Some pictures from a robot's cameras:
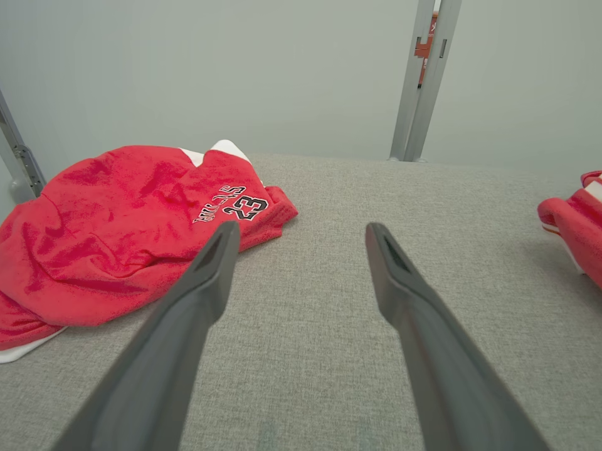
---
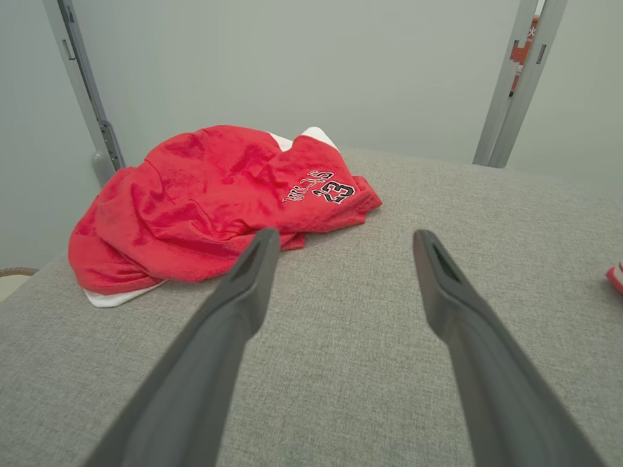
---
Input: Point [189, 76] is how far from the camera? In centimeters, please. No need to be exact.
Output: 75 centimeters
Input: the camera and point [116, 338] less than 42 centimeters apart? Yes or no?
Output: yes
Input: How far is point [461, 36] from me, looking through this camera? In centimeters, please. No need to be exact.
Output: 58 centimeters
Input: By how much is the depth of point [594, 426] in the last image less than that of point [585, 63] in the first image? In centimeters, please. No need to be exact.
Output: 43 centimeters
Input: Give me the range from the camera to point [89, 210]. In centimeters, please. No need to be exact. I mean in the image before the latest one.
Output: 26 centimeters
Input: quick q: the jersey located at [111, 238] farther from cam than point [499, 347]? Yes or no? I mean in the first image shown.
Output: yes
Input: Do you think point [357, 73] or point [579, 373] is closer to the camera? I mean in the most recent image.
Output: point [579, 373]
